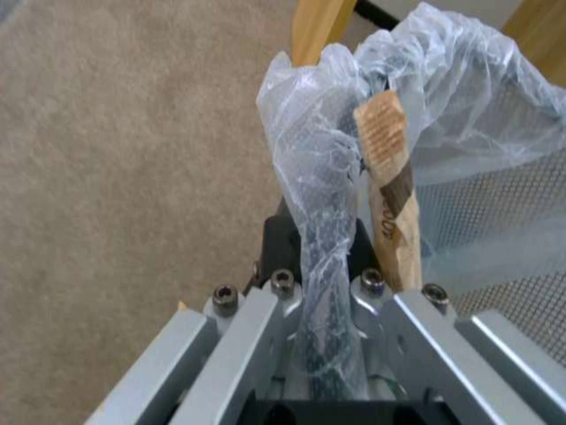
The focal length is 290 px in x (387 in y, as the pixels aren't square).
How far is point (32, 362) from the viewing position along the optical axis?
31.7cm

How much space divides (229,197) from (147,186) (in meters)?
0.134

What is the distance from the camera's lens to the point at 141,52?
577mm

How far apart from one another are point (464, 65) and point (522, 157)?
0.220ft

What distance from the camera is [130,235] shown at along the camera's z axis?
1.369ft

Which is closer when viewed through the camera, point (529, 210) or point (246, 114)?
point (529, 210)

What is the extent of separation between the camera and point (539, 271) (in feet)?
0.610

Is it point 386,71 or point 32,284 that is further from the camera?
point 32,284

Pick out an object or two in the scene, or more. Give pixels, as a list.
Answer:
- bunched clear bag (321, 196)

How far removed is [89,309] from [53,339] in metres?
0.042

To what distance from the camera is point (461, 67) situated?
135mm

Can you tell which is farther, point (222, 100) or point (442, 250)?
point (222, 100)

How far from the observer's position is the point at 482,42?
134 millimetres

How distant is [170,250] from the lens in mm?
431

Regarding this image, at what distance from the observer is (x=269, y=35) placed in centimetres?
79.4

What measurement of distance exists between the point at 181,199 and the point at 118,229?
0.327 ft

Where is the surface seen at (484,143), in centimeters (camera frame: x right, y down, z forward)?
(11.7, -3.0, 16.3)

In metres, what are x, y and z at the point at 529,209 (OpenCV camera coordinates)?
(0.157, -0.002, 0.179)
